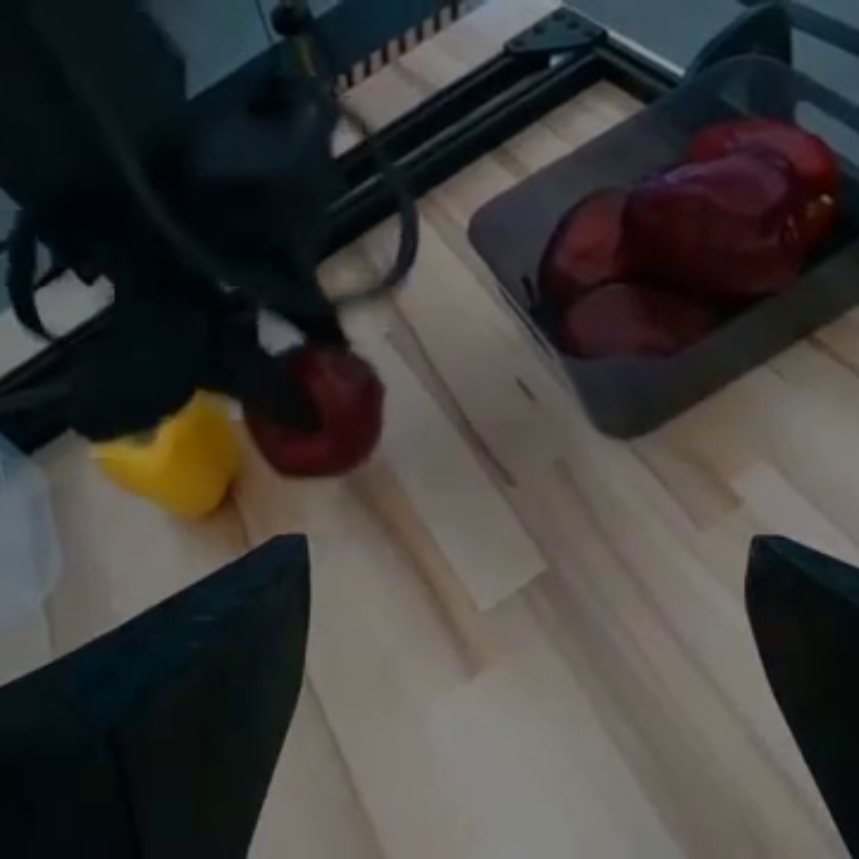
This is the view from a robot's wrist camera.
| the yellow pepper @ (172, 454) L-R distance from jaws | 6.8 inches to the left |
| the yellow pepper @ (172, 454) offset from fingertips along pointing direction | 11.9 inches |
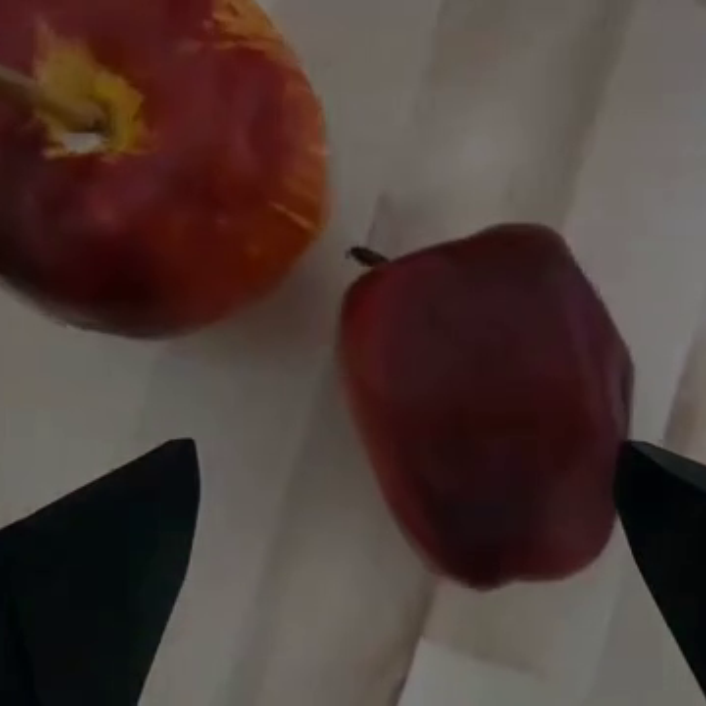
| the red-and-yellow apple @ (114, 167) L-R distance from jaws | 1.9 inches to the left |
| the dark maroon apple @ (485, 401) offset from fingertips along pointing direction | 0.3 inches |
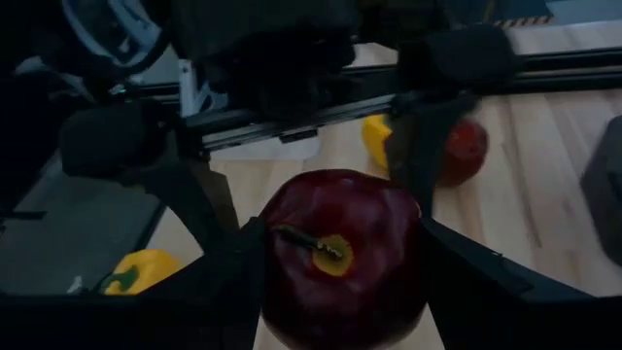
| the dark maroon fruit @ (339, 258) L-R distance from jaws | 0.1 inches to the left |
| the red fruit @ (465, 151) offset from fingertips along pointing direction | 9.0 inches |
